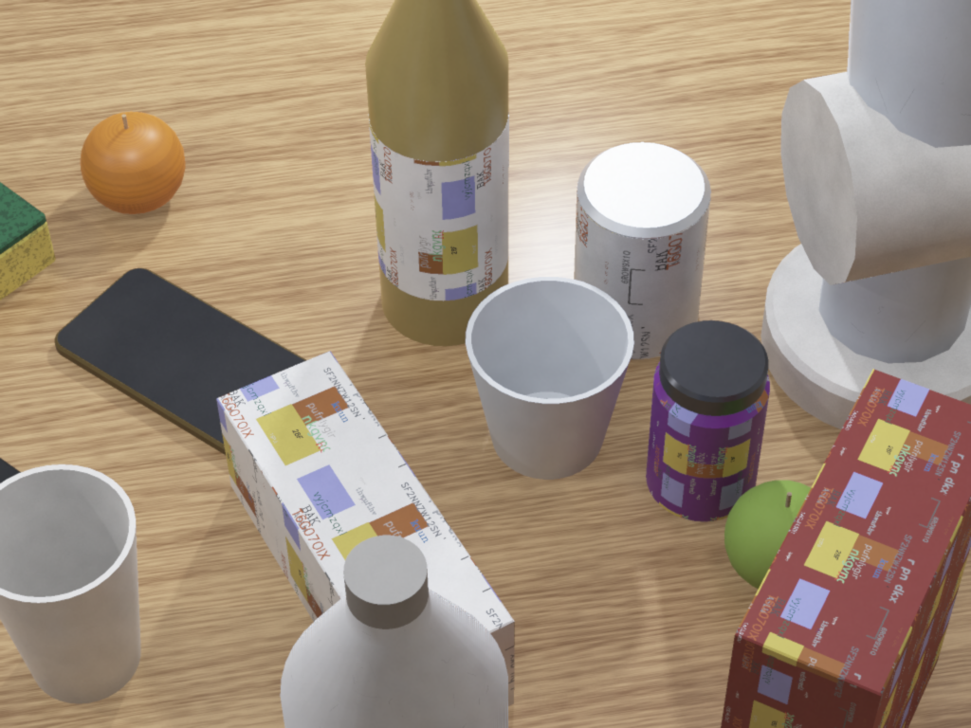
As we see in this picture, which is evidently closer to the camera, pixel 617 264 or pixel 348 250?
pixel 617 264

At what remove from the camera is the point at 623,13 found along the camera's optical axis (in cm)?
141.7

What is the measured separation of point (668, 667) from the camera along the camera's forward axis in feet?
3.56

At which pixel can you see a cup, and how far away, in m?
(548, 361), 1.184 m

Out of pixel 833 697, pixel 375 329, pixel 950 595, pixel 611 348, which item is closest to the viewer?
pixel 833 697

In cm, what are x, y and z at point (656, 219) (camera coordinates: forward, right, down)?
(113.9, 9.3, -7.9)

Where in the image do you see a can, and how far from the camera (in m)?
[644, 237], 1.136 m

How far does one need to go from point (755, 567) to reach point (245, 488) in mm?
275

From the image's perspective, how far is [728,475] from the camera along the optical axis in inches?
43.59

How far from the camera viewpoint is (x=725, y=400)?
1062mm

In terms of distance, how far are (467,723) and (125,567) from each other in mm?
277

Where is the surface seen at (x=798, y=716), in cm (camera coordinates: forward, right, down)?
(87.8, 13.1, 14.7)

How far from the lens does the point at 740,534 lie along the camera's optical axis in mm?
1085

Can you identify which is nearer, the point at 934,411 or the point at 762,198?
the point at 934,411

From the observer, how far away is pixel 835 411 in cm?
117.1

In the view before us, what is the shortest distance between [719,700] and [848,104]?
0.31m

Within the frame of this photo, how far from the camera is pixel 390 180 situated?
3.734 ft

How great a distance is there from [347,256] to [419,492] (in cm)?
25.5

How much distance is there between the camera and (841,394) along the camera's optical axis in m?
1.16
